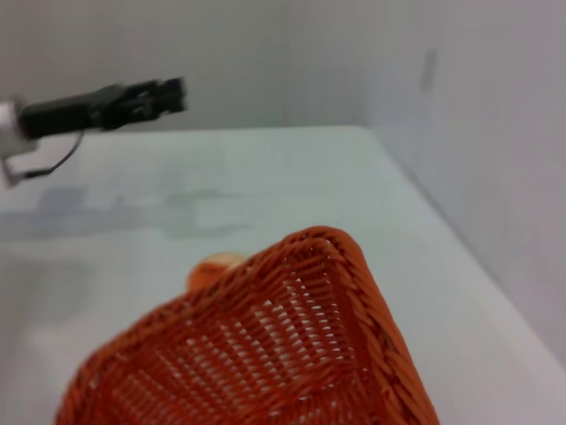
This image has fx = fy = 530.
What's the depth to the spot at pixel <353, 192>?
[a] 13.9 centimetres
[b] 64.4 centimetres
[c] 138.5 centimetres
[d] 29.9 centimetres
b

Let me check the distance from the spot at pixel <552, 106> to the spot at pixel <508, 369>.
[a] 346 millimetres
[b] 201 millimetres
b

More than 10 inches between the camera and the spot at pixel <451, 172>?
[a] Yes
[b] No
a

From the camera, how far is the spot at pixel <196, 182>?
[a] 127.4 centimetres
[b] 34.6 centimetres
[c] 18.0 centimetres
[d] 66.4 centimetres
d

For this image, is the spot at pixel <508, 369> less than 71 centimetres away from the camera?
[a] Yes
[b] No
a

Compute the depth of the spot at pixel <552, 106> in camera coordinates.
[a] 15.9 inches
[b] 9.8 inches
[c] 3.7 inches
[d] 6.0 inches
a

